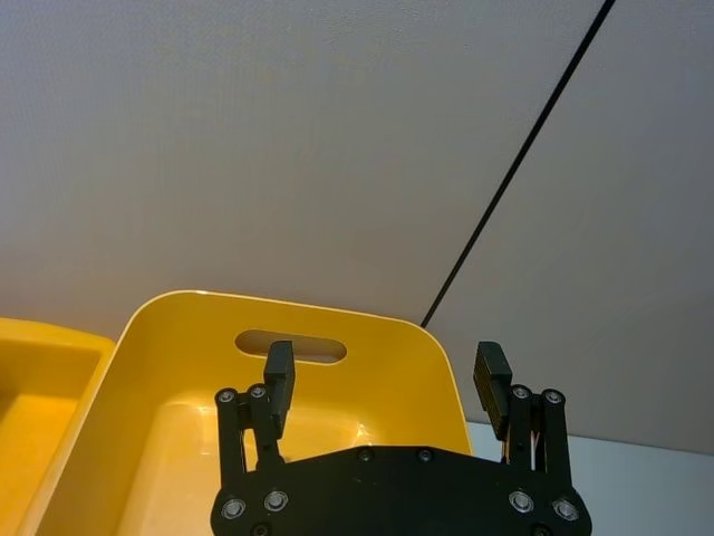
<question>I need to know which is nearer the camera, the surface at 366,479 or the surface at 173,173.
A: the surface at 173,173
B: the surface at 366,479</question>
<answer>B</answer>
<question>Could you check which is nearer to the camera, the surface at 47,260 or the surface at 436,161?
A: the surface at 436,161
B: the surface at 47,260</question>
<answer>A</answer>
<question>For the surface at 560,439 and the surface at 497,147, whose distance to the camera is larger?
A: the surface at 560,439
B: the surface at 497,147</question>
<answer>B</answer>
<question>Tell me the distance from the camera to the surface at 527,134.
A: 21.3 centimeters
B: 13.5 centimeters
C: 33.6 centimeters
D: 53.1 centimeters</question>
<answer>A</answer>
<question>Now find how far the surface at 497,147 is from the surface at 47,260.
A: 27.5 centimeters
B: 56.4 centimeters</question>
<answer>A</answer>
